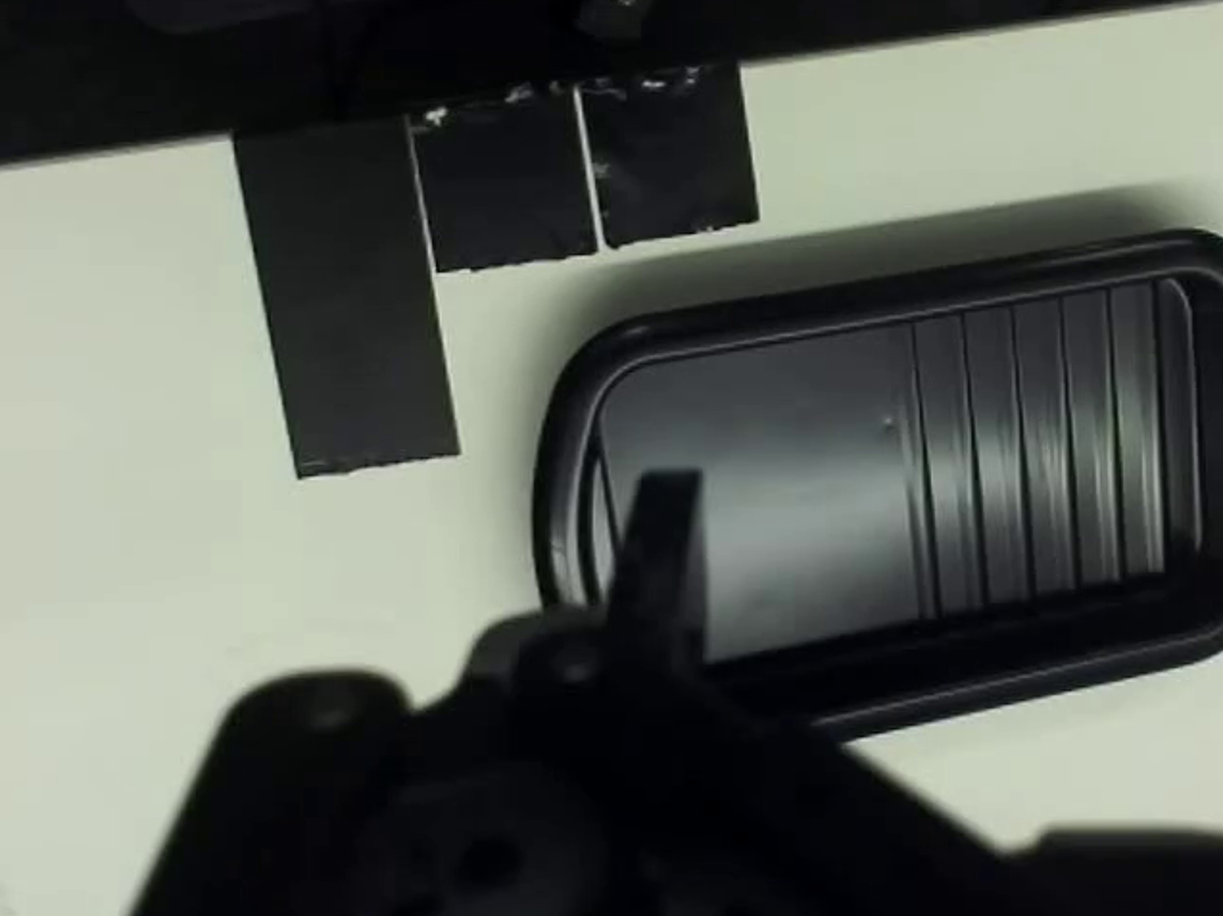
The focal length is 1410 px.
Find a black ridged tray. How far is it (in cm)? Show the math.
Location: (911, 496)
Opposite edges: (883, 278), (953, 714)
Span in the image = sqrt((953 - 883)^2 + (714 - 278)^2) = 442 px
True span: about 15.1 cm
Depth = focal length * true span / span in the image = 1410 * 15.1 / 442 = 48.2 cm
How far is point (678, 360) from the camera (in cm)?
44.1
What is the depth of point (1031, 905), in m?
0.08
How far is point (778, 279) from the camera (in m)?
0.46
